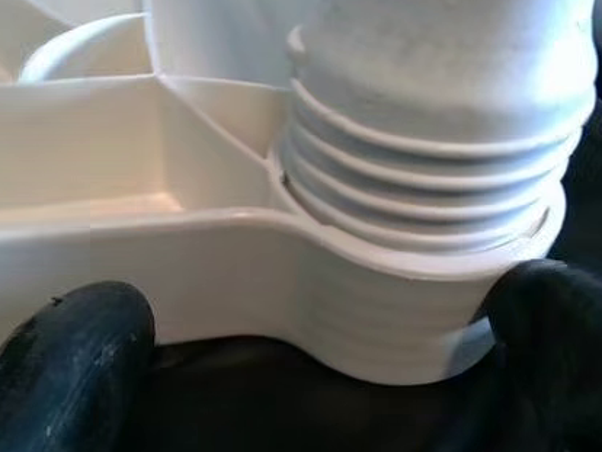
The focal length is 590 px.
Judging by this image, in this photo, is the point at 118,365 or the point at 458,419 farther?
the point at 458,419

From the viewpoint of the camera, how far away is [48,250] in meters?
0.088

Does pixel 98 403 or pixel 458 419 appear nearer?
pixel 98 403

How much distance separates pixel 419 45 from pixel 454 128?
12 mm

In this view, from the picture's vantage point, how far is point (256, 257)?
98 mm

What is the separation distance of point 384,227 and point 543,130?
26 mm

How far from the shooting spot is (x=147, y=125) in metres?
0.120

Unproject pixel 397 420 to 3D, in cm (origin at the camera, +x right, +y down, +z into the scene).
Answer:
(1.7, 3.5, 10.5)

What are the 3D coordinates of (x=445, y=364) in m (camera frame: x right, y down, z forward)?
(0.026, 0.025, 0.107)

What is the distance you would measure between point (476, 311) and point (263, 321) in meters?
0.039

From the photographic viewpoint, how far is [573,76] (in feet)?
0.274

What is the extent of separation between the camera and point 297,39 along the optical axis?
0.298 ft

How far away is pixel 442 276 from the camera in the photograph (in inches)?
3.54

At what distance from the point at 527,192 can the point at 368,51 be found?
3.2cm

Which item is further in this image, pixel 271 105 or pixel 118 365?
pixel 271 105

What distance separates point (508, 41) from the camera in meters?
0.079

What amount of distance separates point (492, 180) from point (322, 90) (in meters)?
0.028

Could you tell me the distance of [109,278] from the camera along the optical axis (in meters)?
0.093

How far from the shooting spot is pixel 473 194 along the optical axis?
0.086 meters

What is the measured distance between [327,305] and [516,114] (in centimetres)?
4.3

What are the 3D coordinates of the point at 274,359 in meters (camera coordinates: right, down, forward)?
(-0.005, 0.026, 0.113)
